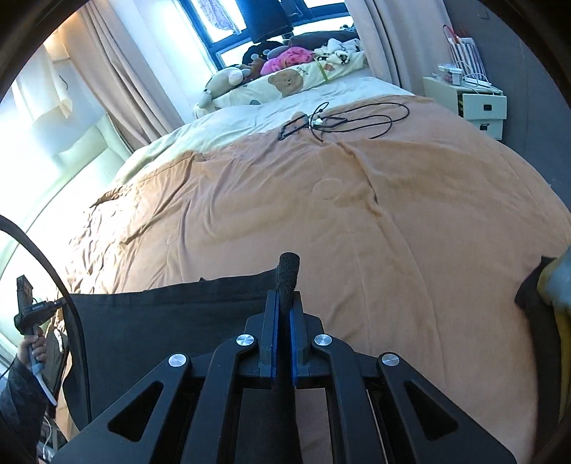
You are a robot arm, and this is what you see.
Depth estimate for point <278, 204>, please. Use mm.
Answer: approx. 410 mm
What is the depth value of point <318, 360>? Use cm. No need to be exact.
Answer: approx. 7 cm
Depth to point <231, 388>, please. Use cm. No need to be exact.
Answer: approx. 5 cm
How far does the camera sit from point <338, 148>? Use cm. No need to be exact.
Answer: approx. 44 cm
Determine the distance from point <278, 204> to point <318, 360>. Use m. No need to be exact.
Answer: approx. 0.36 m
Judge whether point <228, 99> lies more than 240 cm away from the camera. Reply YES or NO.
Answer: NO
